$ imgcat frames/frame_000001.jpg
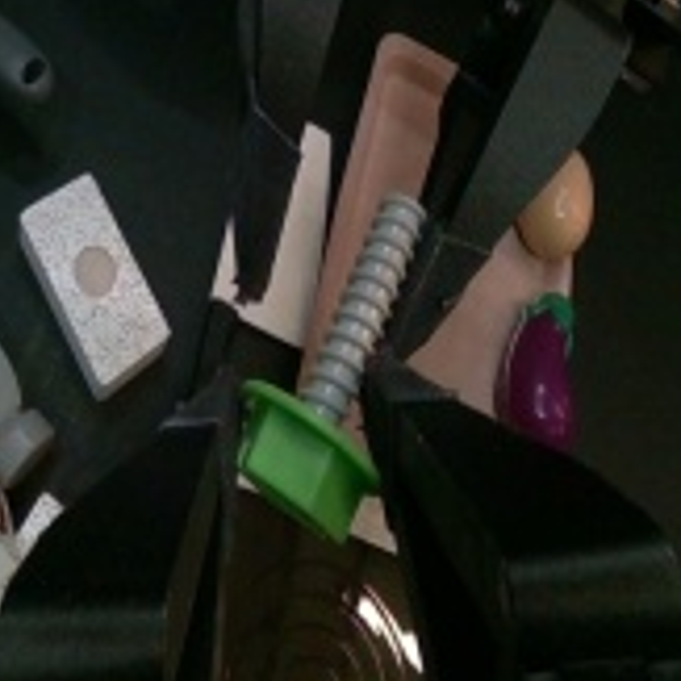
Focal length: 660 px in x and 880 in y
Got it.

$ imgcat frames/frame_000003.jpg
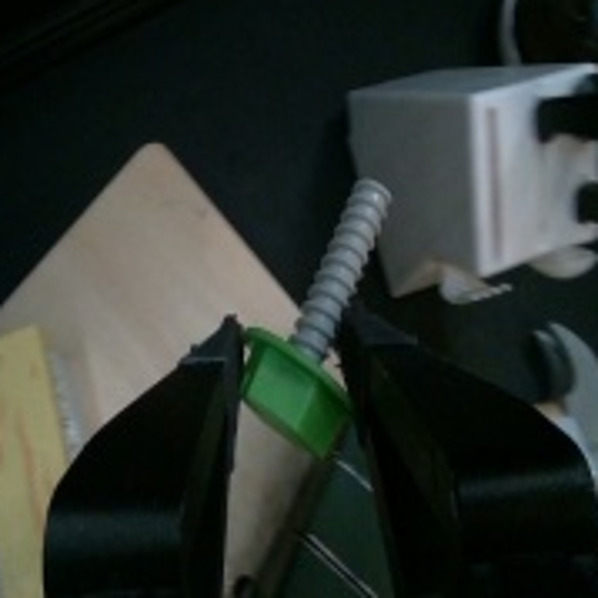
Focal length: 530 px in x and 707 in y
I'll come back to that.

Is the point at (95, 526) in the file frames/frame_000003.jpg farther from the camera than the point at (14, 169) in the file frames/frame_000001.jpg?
no
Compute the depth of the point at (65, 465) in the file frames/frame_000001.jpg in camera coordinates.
283mm
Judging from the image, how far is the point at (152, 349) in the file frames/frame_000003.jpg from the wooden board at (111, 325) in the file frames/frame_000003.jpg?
28mm
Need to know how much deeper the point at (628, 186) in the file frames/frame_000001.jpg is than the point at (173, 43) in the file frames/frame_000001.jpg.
119mm
